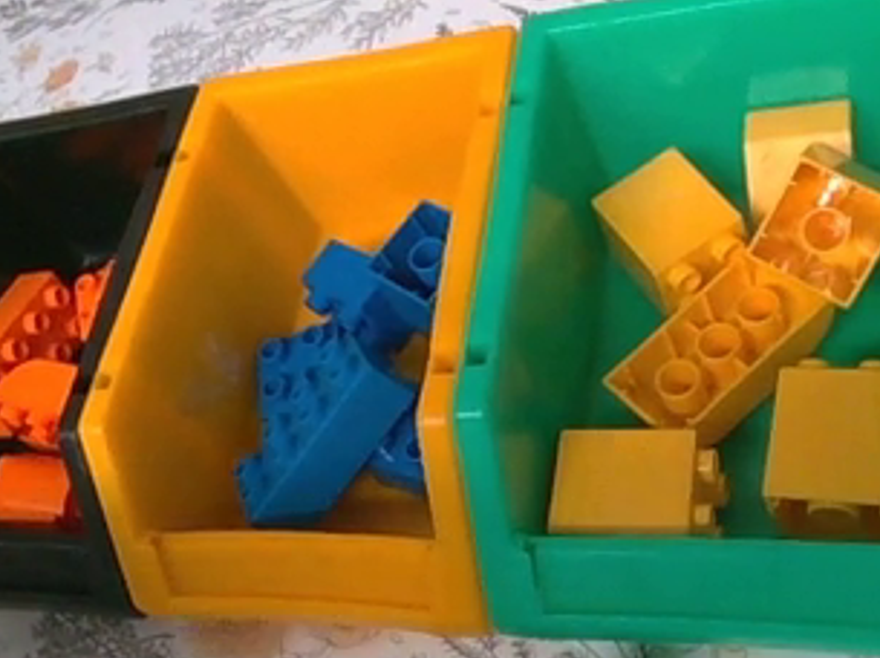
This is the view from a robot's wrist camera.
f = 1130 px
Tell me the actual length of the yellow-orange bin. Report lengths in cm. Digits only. 18.2
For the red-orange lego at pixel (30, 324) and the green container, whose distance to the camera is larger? red-orange lego
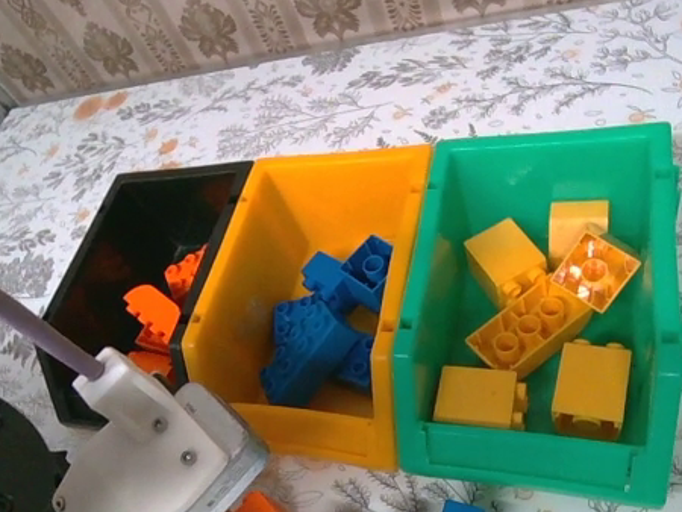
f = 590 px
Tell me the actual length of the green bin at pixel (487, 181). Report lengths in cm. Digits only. 18.2
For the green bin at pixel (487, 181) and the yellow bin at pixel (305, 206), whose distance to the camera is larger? yellow bin
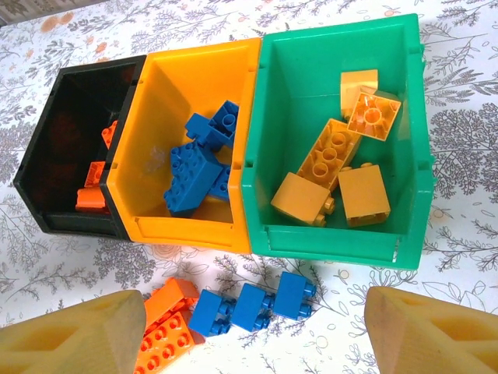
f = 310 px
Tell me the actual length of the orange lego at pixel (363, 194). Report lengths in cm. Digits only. 4.7
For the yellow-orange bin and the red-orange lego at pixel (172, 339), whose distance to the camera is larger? yellow-orange bin
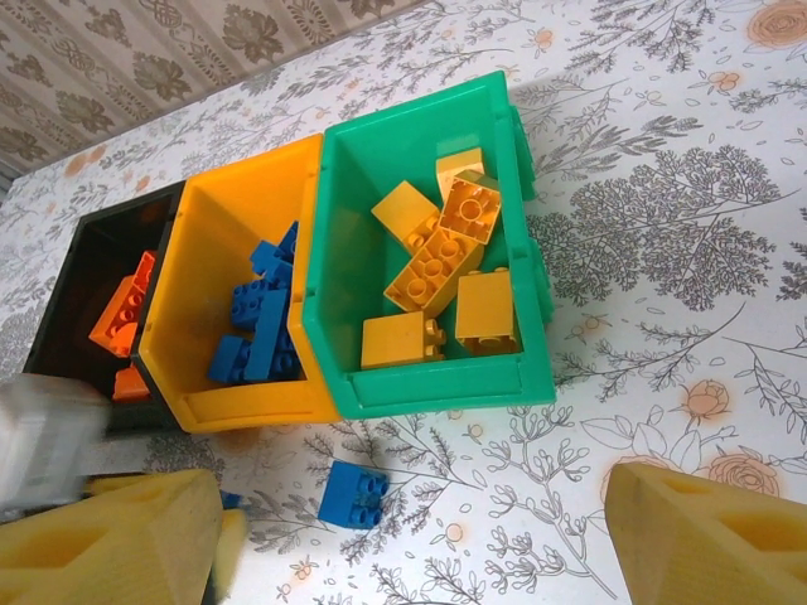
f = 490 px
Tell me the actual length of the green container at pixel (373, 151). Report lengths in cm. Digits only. 18.2
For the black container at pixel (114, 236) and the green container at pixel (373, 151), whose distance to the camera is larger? black container
